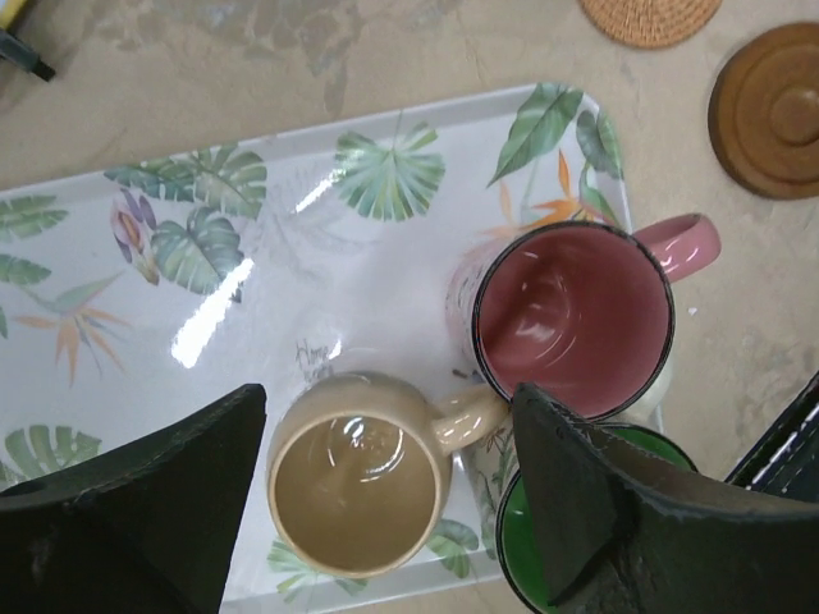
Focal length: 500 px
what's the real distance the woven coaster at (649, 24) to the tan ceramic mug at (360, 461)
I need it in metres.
0.337 metres
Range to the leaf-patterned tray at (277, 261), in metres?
0.320 metres
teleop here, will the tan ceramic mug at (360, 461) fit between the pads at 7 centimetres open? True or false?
false
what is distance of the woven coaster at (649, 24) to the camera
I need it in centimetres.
31.2 centimetres
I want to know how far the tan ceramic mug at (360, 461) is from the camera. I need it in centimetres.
32.8 centimetres
